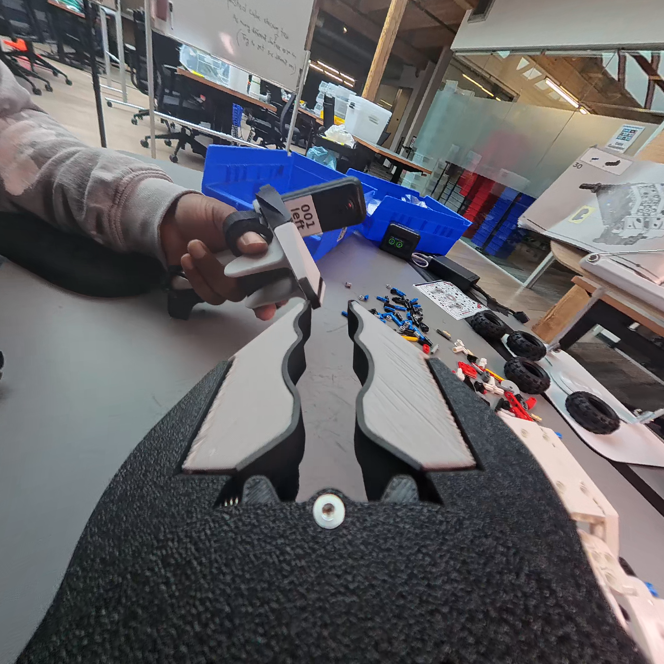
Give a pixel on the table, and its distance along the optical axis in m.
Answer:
(90, 377), 0.195 m

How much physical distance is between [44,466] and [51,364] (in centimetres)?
7.7

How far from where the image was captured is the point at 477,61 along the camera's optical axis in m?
4.481

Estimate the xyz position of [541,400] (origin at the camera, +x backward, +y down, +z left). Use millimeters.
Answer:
(-368, 90, -276)

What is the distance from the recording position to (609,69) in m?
3.158

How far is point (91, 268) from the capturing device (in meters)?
0.255

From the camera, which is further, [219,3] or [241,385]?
[219,3]

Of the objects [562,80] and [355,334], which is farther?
[562,80]

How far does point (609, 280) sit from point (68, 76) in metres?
6.497

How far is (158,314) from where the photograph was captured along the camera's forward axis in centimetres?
26.2

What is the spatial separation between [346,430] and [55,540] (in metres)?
0.176

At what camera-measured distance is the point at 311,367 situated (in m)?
0.276

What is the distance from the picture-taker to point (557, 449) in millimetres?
168

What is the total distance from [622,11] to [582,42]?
327 millimetres

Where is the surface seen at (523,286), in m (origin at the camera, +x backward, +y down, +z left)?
(-3.704, -0.605, -2.545)

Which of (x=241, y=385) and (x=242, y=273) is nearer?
(x=241, y=385)

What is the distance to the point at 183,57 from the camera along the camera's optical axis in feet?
7.046

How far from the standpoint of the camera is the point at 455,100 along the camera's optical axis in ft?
15.879
